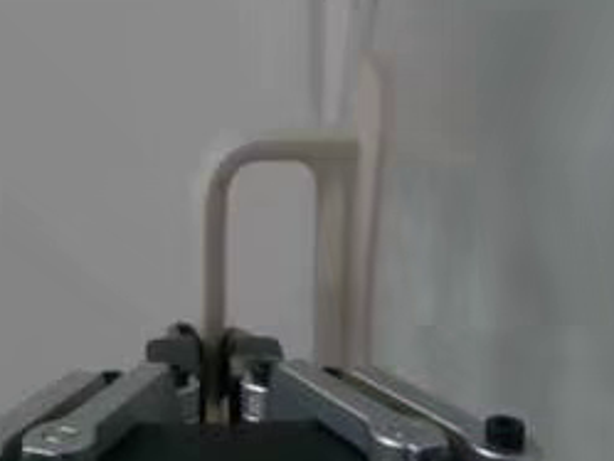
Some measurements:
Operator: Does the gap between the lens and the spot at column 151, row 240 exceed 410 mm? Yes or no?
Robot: Yes.
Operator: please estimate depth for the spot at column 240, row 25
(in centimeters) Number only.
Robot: 52.2
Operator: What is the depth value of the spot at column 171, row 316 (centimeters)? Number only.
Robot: 55.7
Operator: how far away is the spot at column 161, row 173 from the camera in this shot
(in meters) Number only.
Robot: 0.534
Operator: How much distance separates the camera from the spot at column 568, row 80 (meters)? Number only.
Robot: 0.226
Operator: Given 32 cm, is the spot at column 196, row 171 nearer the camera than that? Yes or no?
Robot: No.
